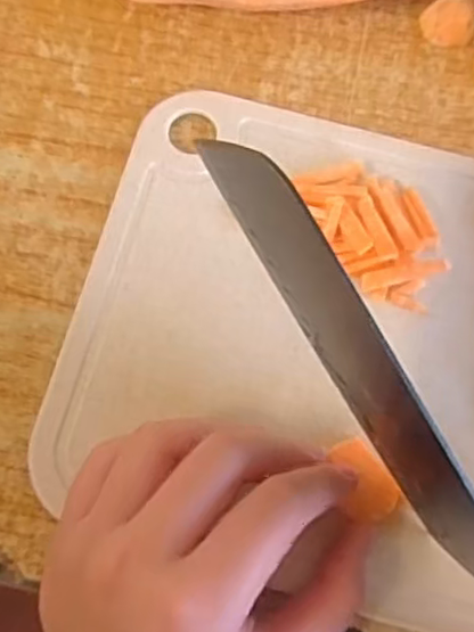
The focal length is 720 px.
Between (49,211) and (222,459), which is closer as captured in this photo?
(222,459)

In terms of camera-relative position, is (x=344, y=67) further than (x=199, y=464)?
Yes

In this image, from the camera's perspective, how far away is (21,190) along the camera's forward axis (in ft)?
0.912

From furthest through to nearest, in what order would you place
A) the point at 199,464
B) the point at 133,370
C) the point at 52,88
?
the point at 52,88 > the point at 133,370 > the point at 199,464

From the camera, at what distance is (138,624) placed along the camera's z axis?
0.203 meters

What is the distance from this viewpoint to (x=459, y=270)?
0.281 metres

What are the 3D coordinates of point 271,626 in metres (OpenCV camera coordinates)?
(0.010, 0.095, 0.230)

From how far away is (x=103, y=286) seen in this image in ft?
0.882

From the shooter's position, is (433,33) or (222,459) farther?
(433,33)

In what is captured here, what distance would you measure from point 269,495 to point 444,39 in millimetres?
207

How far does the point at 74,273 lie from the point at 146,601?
0.404 ft

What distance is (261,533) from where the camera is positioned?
8.39 inches

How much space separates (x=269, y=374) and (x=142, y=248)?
6.7 centimetres

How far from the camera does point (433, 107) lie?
302 mm

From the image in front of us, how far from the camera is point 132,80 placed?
0.294 m

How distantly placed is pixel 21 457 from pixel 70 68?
0.516 feet

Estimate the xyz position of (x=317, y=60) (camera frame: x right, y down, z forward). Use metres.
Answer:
(0.034, -0.108, 0.303)

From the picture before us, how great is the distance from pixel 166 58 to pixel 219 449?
0.168 meters

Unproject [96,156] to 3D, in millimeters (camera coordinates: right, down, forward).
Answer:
(-57, -65, 285)

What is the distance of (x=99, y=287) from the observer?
268 millimetres

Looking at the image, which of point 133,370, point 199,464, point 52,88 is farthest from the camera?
point 52,88

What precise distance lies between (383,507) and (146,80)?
19.0 centimetres

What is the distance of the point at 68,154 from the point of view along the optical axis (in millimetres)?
284
